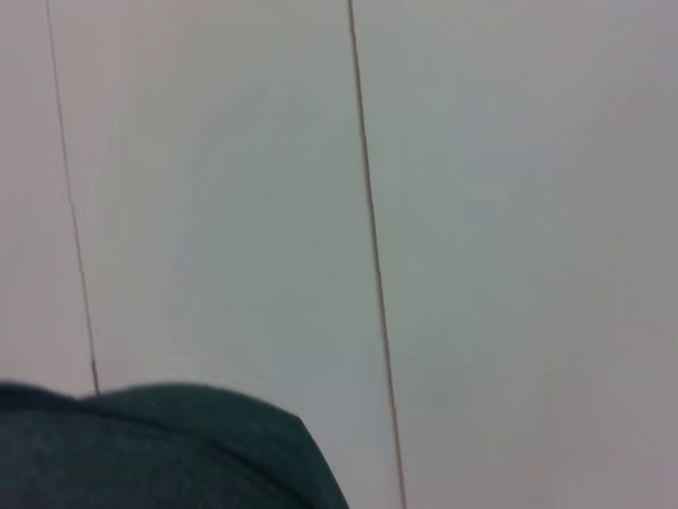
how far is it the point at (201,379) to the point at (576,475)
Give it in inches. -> About 13.0 inches
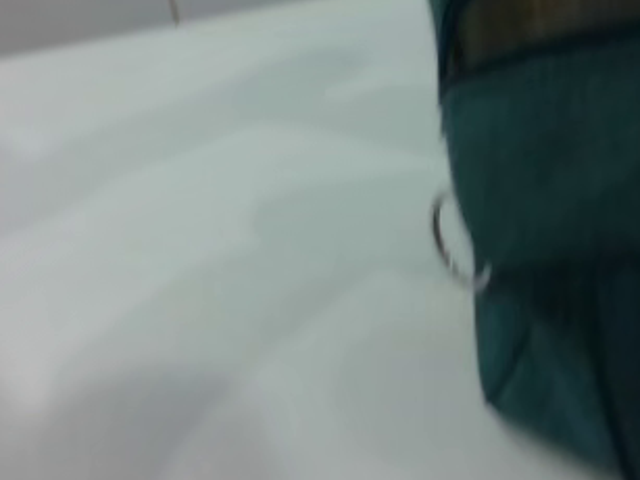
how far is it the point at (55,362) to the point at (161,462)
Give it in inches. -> About 3.1 inches
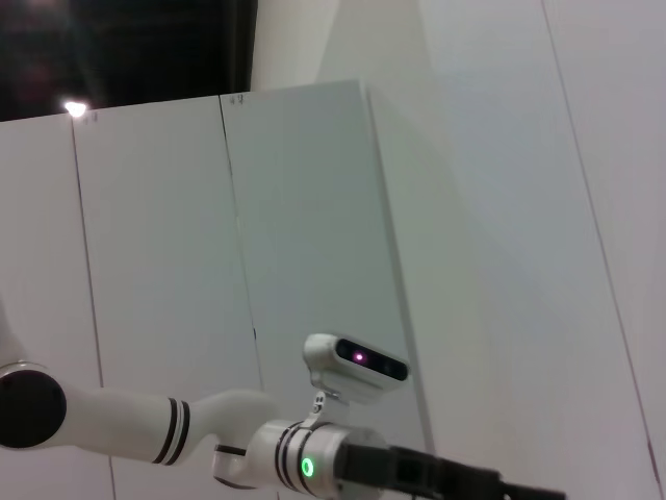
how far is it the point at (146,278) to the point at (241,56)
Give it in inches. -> About 93.0 inches
